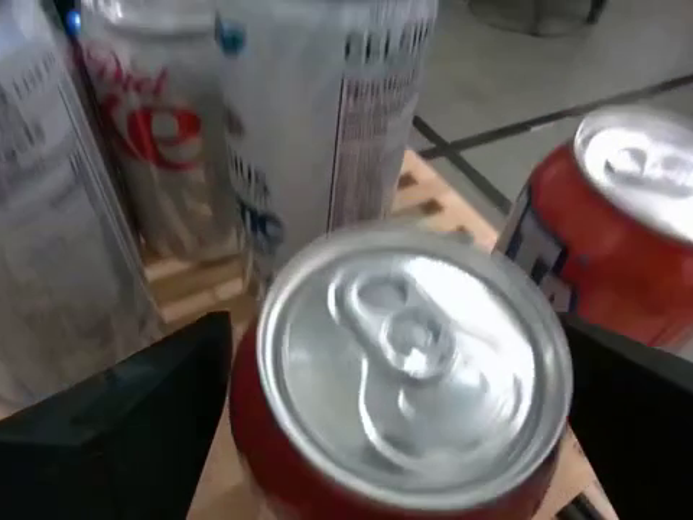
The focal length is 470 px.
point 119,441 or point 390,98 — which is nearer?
point 119,441

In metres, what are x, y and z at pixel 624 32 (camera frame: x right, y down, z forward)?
(1.758, -1.438, 2.889)

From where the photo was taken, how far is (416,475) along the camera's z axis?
66 millimetres

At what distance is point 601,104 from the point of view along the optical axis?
90.28 inches

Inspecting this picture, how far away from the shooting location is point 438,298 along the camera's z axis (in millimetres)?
83

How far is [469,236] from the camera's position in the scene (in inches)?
10.74

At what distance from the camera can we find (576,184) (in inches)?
4.70

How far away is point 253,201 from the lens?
14.4 centimetres

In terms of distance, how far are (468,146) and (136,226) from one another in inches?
75.45

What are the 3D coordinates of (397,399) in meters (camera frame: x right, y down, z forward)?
(0.008, 0.021, 0.072)

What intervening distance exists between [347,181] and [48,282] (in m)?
0.077

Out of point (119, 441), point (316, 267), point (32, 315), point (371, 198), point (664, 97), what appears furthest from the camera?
point (664, 97)

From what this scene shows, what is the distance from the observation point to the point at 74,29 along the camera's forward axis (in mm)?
151

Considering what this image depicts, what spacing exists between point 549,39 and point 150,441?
3.214m

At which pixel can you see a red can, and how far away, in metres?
(412, 347), 0.075 metres

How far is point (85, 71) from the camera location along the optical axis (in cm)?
15.8

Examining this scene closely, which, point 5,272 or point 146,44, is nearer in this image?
point 5,272

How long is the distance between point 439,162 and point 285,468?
190.3 cm
